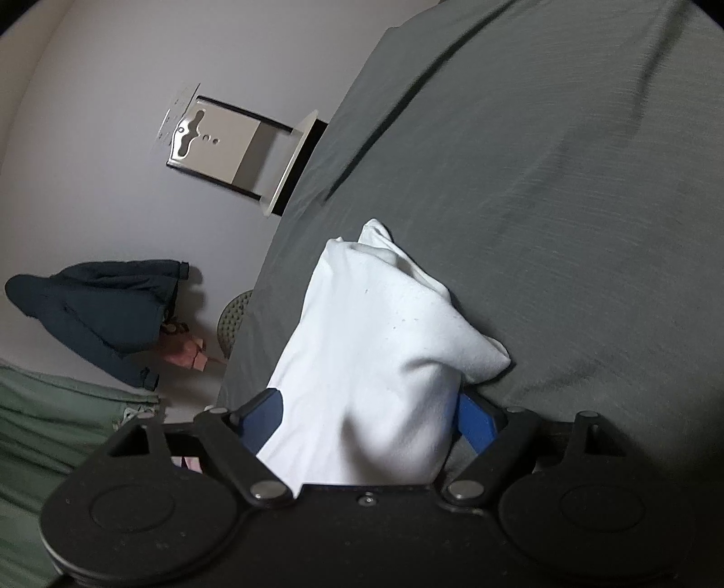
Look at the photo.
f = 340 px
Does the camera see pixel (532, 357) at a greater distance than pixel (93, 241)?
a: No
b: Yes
a
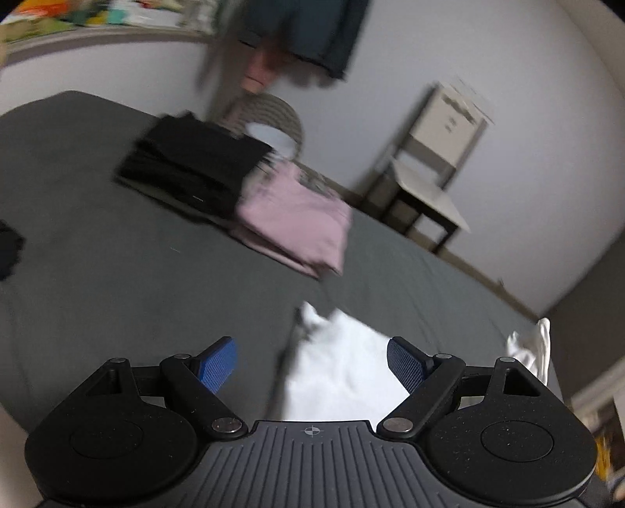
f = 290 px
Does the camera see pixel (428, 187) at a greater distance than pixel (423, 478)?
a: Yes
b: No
a
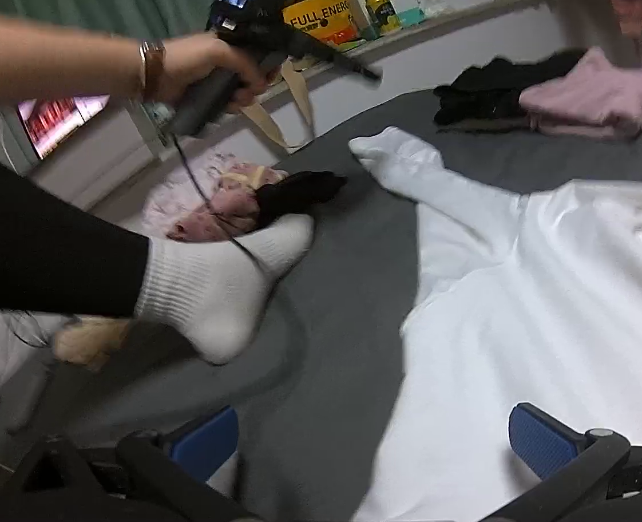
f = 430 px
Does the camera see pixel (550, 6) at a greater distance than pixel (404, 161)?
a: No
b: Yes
b
